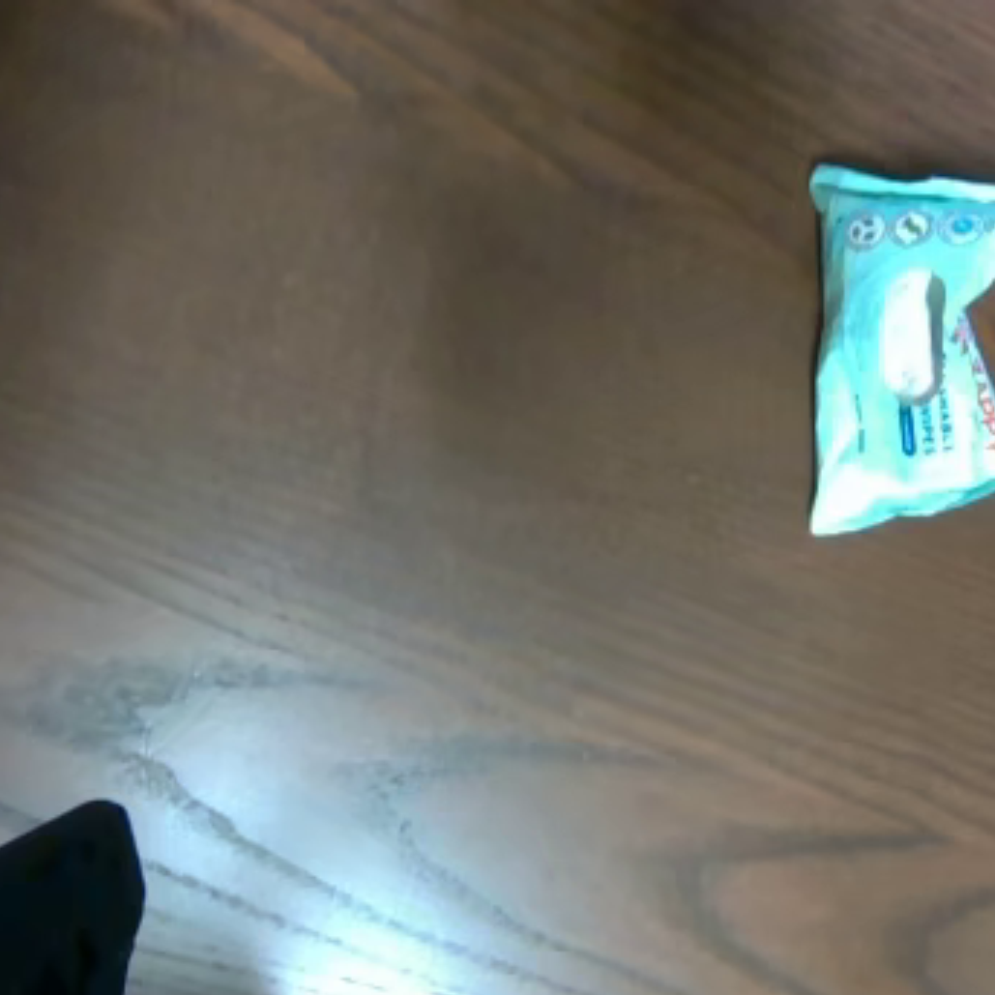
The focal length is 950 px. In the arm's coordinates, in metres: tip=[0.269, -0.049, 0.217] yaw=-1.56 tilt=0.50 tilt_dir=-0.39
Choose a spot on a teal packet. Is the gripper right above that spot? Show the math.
Teal packet: at (921, 451)
Spot straight below the gripper: (446, 622)
Offset right in the picture ≈ 0.166 m
Offset up in the picture ≈ 0.061 m
Picture right, in the arm's axes = (cos(yaw), sin(yaw)) = (cos(-1.56), sin(-1.56)) = (0.011, -1.000)
Picture up, in the arm's axes = (-sin(yaw), cos(yaw)) = (1.000, 0.011)
Move = offset right × picture right + offset up × picture up = 0.166 × (0.011, -1.000) + 0.061 × (1.000, 0.011) = (0.063, -0.165) m
New position = tip + move = (0.269, -0.049) + (0.063, -0.165) = (0.332, -0.214) m
Distance to move = √(0.063² + (-0.165)²) = 0.177 m
Lined up (within 0.02 m)? 0.177 ≥ 0.02, so no
